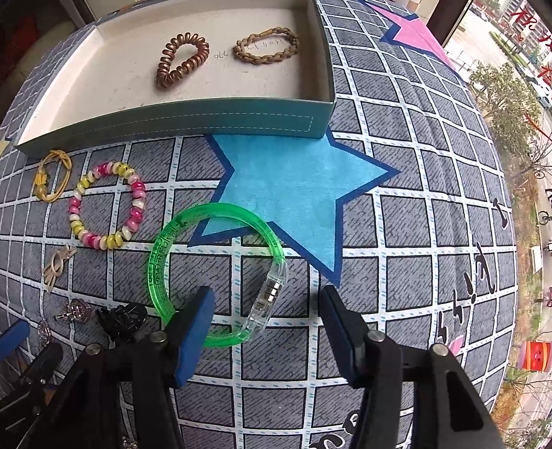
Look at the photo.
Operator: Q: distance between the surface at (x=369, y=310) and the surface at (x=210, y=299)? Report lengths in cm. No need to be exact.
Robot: 9 centimetres.
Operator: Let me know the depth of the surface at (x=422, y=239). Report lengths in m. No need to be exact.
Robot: 0.13 metres.
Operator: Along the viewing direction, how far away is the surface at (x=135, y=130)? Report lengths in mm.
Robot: 130 millimetres.
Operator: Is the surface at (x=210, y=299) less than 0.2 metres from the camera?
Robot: Yes.
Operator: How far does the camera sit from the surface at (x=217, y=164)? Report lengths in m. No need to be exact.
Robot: 0.14 metres.
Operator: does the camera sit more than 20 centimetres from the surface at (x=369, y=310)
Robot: No.
